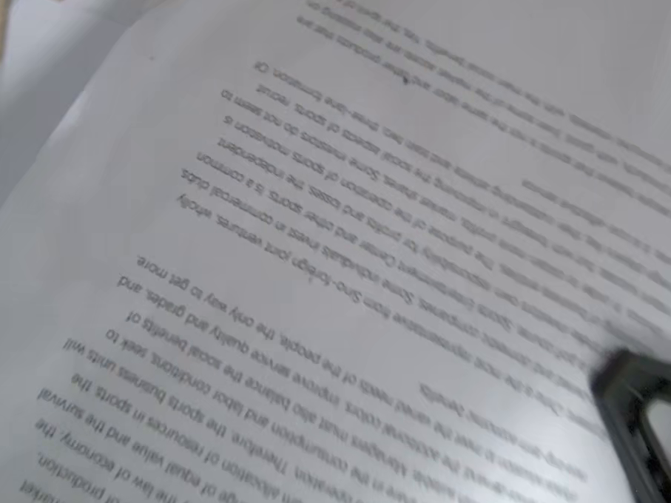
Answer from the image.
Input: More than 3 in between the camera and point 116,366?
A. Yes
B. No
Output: A.
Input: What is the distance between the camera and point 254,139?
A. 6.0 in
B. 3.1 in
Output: A.
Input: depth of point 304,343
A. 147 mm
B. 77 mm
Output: A.
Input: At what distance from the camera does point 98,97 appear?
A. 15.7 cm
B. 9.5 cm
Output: A.
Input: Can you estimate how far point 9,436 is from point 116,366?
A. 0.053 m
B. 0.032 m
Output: B.
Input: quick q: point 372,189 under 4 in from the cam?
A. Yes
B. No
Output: B.
